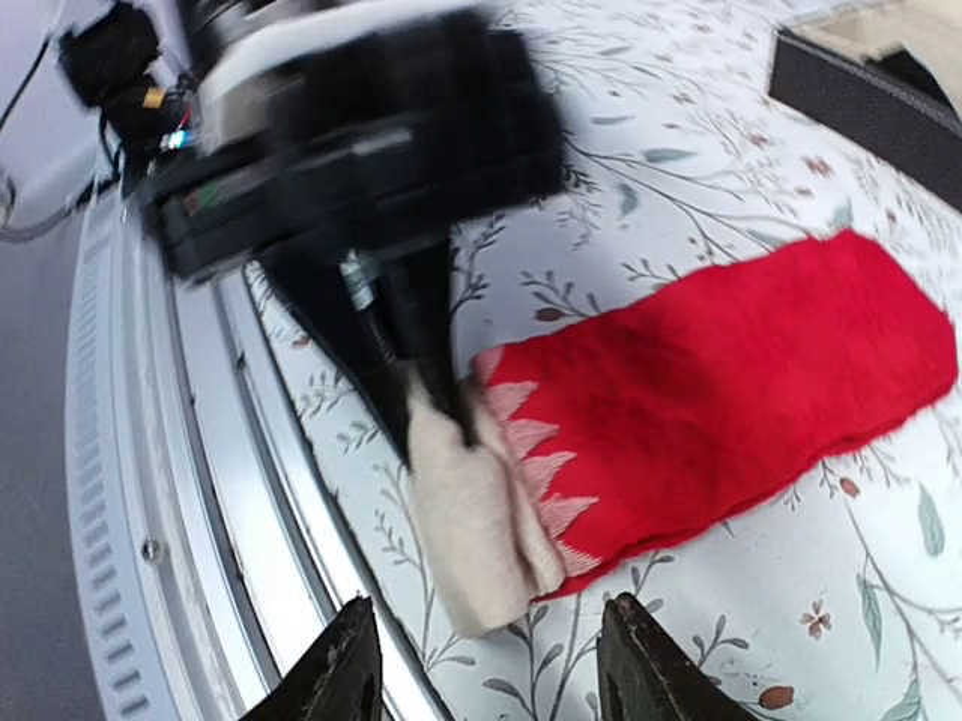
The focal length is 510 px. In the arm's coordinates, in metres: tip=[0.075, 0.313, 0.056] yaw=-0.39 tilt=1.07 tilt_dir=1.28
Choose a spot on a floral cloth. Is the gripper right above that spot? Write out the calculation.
Floral cloth: pixel (816, 604)
Going straight down, the gripper lands at: (507, 628)
Error right in the picture ≈ 0.089 m
Error up in the picture ≈ -0.004 m
Picture right, in the arm's axes = (cos(yaw), sin(yaw)) = (cos(-0.39), sin(-0.39)) = (0.925, -0.380)
Picture up, in the arm's axes = (-sin(yaw), cos(yaw)) = (0.380, 0.925)
Move = error right * picture right + error up * picture up = 0.089 * (0.925, -0.380) + (-0.004) * (0.380, 0.925) = (0.081, -0.038) m
Goal = tip + move = (0.075, 0.313) + (0.081, -0.038) = (0.156, 0.275) m
Distance to move = sqrt(0.081^2 + (-0.038)^2) = 0.089 m
Lined up (within 0.02 m)? 0.089 >= 0.02, so no
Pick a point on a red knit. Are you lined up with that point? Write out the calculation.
Red knit: pixel (663, 413)
Going straight down, the gripper lands at: (507, 628)
Error right in the picture ≈ 0.048 m
Error up in the picture ≈ 0.059 m
Picture right, in the arm's axes = (cos(yaw), sin(yaw)) = (cos(-0.39), sin(-0.39)) = (0.925, -0.380)
Picture up, in the arm's axes = (-sin(yaw), cos(yaw)) = (0.380, 0.925)
Move = error right * picture right + error up * picture up = 0.048 * (0.925, -0.380) + 0.059 * (0.380, 0.925) = (0.067, 0.036) m
Goal = tip + move = (0.075, 0.313) + (0.067, 0.036) = (0.142, 0.349) m
Distance to move = sqrt(0.067^2 + 0.036^2) = 0.076 m
Lined up (within 0.02 m)? 0.076 >= 0.02, so no
